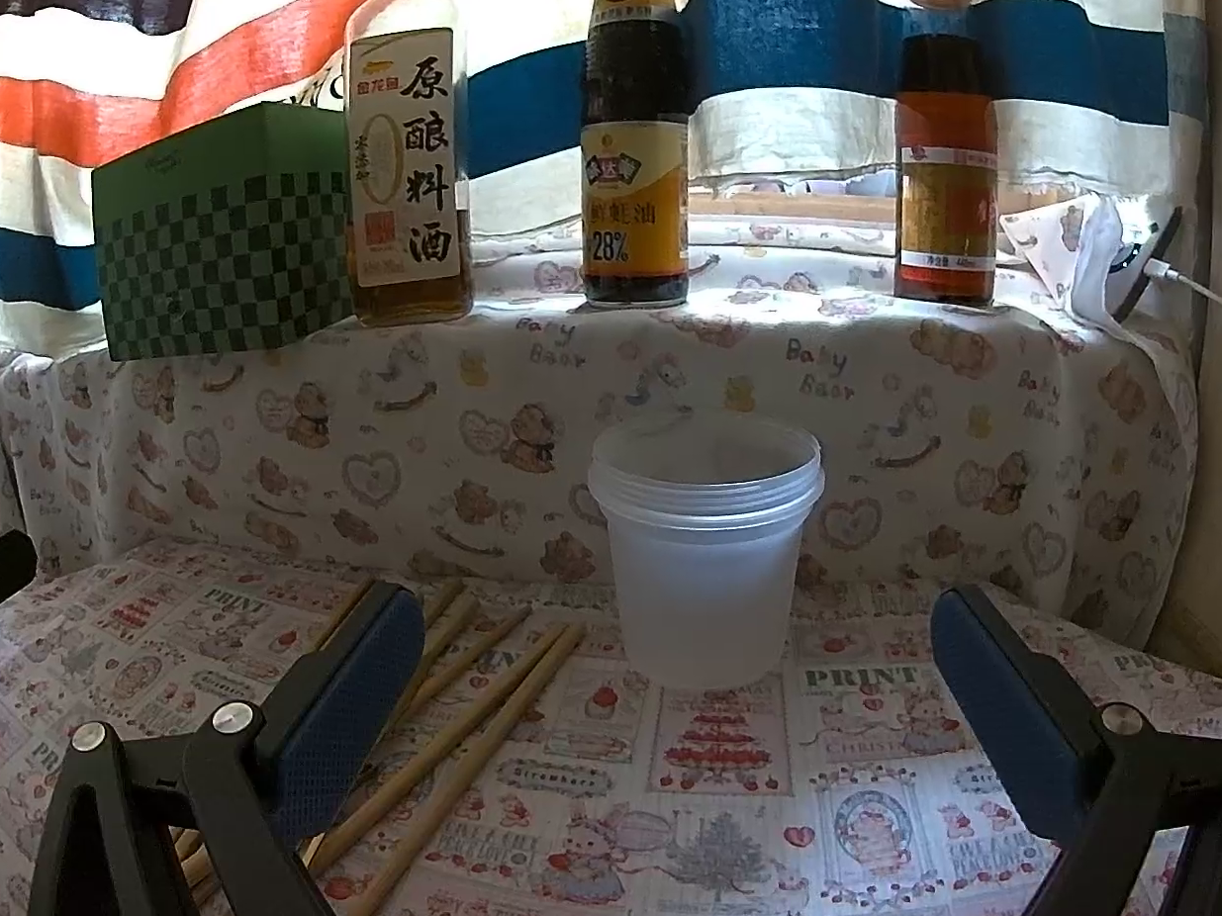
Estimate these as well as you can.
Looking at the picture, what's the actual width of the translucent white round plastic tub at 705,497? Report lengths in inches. 2.9 inches.
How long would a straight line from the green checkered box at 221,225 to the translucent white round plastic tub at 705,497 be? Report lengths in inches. 11.2 inches.
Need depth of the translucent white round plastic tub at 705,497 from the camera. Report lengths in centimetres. 21.0 centimetres.
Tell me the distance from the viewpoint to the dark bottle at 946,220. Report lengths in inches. 11.9 inches.
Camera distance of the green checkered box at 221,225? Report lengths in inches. 9.6 inches.
